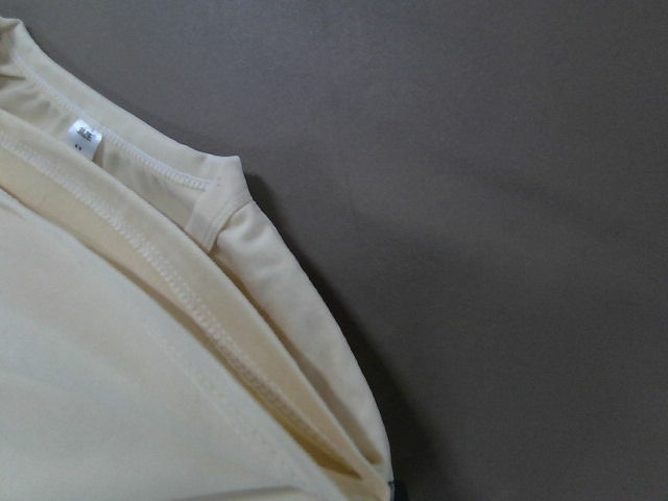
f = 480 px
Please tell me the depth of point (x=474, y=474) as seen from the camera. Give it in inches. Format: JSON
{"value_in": 7.1}

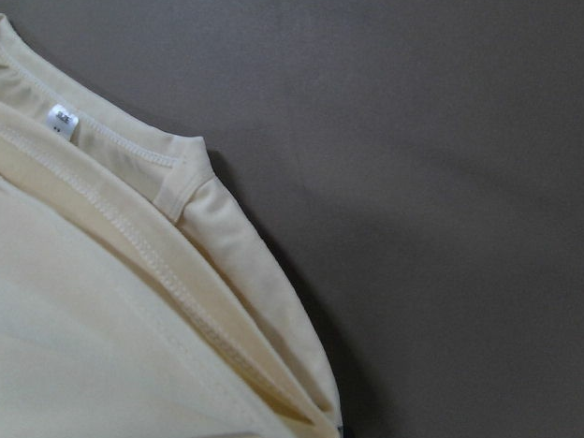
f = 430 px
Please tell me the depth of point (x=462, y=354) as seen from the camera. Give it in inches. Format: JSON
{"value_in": 6.9}

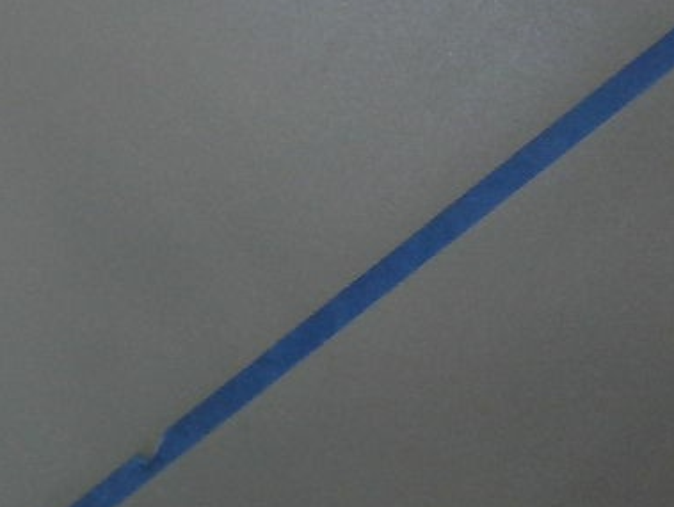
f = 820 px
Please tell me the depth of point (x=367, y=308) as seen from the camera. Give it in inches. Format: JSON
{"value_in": 10.5}

